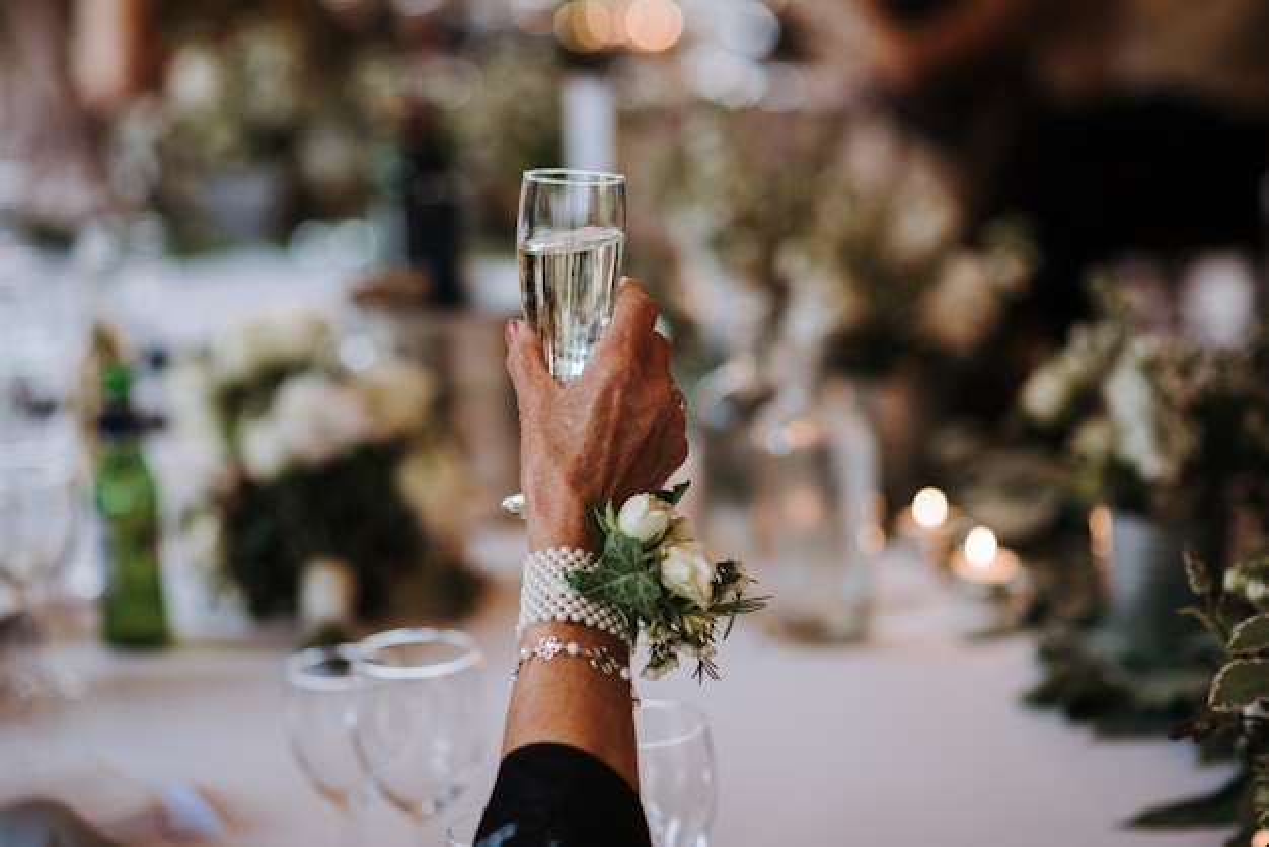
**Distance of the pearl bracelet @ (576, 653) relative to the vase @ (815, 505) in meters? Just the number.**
0.70

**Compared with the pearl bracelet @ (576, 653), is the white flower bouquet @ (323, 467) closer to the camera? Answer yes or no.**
no

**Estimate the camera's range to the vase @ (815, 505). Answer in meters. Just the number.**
1.78

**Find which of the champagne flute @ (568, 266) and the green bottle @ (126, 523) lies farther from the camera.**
green bottle

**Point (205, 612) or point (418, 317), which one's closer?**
point (205, 612)

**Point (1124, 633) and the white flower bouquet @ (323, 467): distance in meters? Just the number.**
0.66

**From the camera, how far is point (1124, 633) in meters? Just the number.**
1.62

